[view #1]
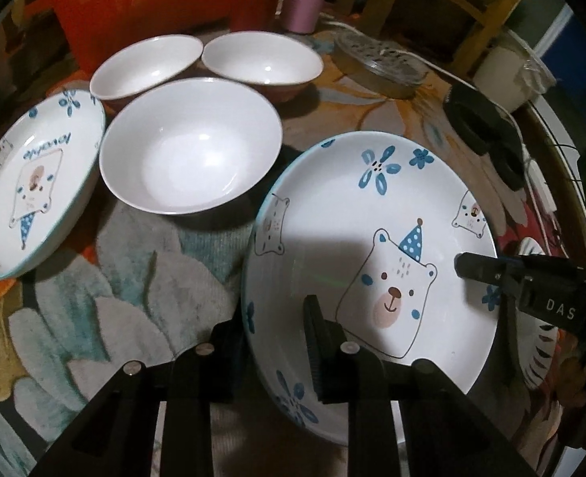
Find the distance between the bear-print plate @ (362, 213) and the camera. 151 millimetres
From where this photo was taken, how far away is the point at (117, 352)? 116 millimetres
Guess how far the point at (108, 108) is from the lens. 174 millimetres
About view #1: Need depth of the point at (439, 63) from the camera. 428 millimetres
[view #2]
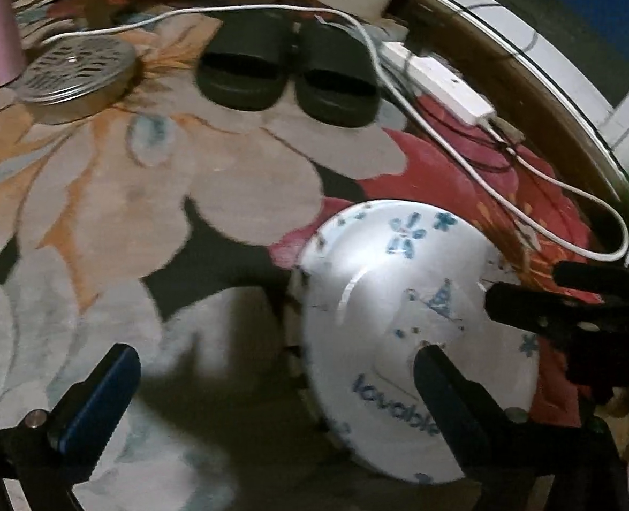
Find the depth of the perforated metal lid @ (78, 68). 224 millimetres
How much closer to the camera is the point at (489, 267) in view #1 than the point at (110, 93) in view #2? 118 millimetres
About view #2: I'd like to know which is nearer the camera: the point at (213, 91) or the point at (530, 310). the point at (530, 310)
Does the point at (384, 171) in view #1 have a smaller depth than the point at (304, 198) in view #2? yep
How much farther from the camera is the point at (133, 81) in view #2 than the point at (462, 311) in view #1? 137 millimetres
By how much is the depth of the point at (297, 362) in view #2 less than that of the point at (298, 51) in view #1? 31 millimetres
